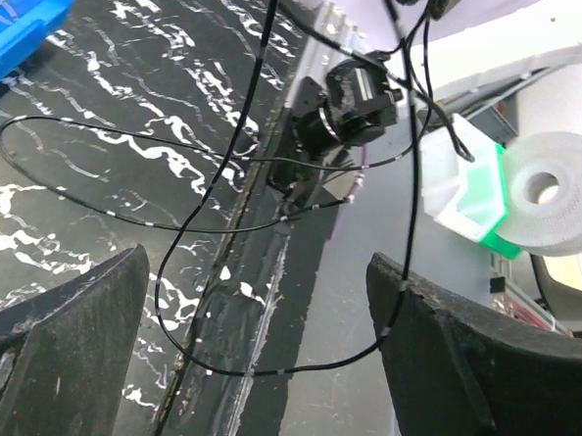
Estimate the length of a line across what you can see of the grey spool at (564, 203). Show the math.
Physical size ≈ 20.1 cm
Edges: (560, 256), (570, 132)
Size in pixels = √((570 - 560)² + (256 - 132)²) = 124 px
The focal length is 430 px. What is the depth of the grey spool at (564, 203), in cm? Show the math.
Depth = focal length × physical size / size in pixels = 430 × 20.1 / 124 = 69.7 cm
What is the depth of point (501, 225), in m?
0.720
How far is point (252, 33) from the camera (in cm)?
57.9
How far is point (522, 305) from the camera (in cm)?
77.3
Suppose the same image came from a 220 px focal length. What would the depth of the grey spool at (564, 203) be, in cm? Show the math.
Depth = focal length × physical size / size in pixels = 220 × 20.1 / 124 = 35.7 cm
